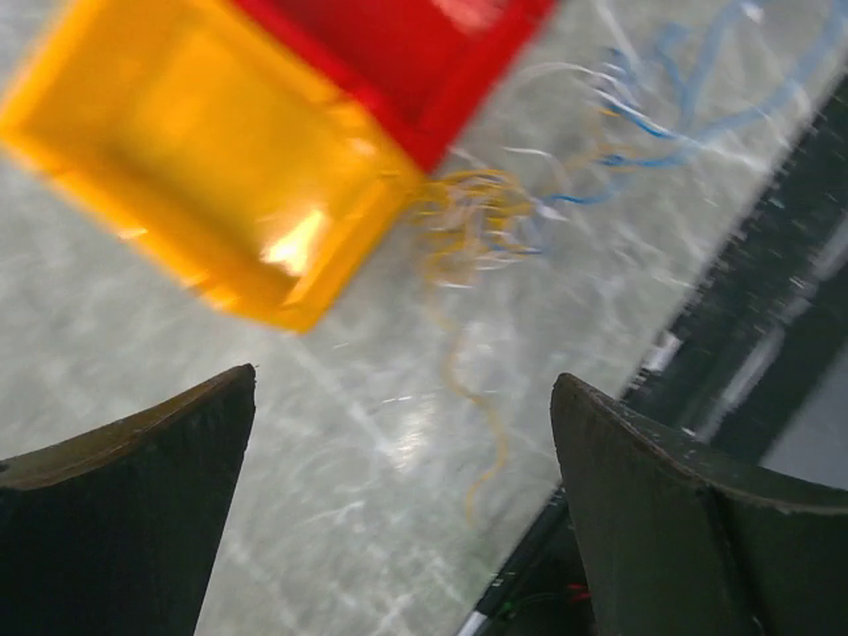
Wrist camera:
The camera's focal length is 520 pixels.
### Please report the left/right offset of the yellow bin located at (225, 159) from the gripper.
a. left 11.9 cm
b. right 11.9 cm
a. left 11.9 cm

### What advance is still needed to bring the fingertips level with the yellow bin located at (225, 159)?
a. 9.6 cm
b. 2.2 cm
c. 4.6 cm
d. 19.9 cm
d. 19.9 cm

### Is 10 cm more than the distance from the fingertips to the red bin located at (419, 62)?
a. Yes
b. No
b. No

